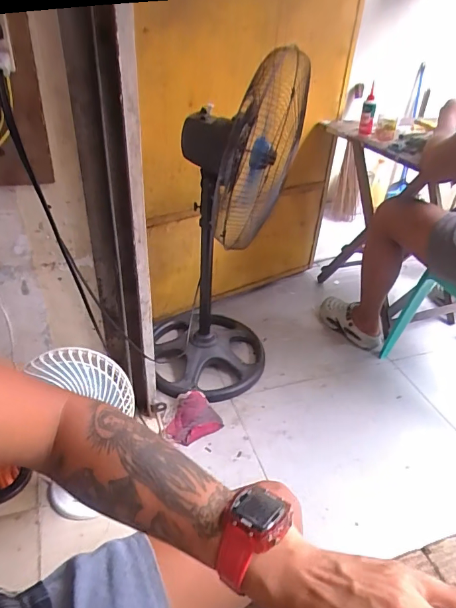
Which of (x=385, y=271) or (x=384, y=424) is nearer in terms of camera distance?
(x=384, y=424)

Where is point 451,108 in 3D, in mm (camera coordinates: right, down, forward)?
(614, -539, 1181)

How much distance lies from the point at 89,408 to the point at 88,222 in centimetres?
56.5

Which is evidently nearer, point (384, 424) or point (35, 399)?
point (35, 399)

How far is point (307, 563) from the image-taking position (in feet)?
0.96

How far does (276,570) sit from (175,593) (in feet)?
0.73

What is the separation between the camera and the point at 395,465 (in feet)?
3.92

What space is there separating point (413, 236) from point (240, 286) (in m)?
0.79

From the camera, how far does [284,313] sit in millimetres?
1775

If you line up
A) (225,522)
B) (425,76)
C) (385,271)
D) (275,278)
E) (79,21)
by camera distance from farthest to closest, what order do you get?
1. (425,76)
2. (275,278)
3. (385,271)
4. (79,21)
5. (225,522)

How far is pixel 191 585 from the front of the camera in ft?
1.50

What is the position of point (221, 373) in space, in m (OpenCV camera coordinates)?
(-0.022, 0.237, 1.470)

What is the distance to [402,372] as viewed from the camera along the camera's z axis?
60.96 inches

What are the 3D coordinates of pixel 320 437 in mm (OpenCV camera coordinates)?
(275, 397, 1275)

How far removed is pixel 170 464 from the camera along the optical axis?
13.61 inches

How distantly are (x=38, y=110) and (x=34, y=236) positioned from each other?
0.22 m

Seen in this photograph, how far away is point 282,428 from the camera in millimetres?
1321

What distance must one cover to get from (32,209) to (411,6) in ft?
5.61

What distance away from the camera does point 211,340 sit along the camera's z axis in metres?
1.50

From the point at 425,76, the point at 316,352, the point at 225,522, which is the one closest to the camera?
the point at 225,522

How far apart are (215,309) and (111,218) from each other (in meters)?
0.97

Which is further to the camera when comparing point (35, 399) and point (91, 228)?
point (91, 228)

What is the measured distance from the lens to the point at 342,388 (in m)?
1.44
